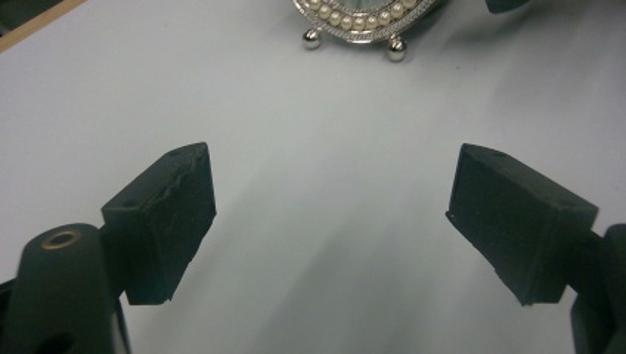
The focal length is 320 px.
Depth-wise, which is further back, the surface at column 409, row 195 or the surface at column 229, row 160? surface at column 229, row 160
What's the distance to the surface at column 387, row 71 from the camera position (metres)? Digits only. 0.191
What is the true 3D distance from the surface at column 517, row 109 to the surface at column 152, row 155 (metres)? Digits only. 0.196
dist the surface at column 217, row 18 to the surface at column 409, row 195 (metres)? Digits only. 0.216
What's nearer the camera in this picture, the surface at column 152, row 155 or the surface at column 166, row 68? surface at column 152, row 155
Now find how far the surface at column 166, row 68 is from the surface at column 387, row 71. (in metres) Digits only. 0.156
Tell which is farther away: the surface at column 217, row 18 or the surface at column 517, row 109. surface at column 217, row 18
